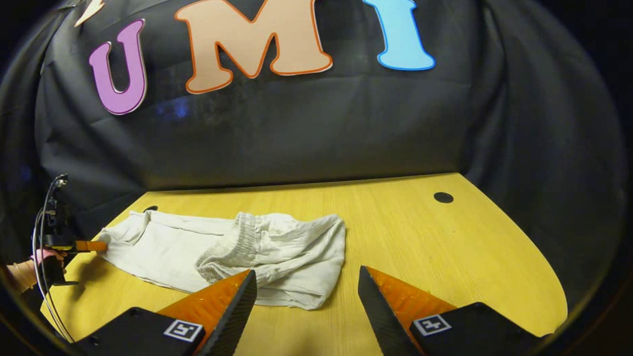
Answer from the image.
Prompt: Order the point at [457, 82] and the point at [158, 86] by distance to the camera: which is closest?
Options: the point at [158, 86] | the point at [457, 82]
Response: the point at [158, 86]

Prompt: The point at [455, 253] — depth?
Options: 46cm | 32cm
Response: 32cm

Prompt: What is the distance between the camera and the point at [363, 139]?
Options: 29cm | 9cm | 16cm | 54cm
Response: 54cm

